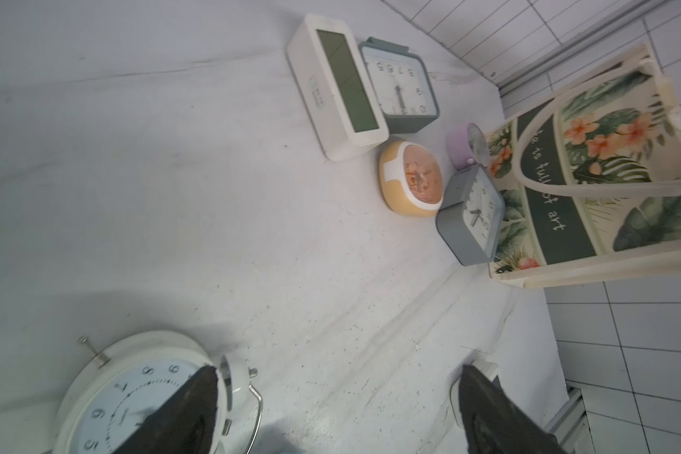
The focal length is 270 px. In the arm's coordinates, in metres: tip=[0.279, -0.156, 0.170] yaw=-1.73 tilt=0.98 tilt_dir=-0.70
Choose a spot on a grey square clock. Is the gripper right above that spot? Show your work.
Grey square clock: at (471, 215)
Going straight down, the gripper lands at: (212, 346)
Offset right in the image ≈ 0.341 m
Offset up in the image ≈ 0.160 m
Image right, in the arm's axes = (cos(yaw), sin(yaw)) = (cos(-1.73), sin(-1.73)) = (-0.159, -0.987)
Image up, in the arm's axes = (-sin(yaw), cos(yaw)) = (0.987, -0.159)
Move = offset right * image right + offset up * image up = 0.341 * (-0.159, -0.987) + 0.160 * (0.987, -0.159) = (0.104, -0.362) m
Goal = tip + move = (0.279, -0.156) + (0.104, -0.362) = (0.383, -0.518) m
Length of the move = sqrt(0.104^2 + (-0.362)^2) = 0.377 m
Lined up (within 0.02 m)? 0.377 >= 0.02, so no
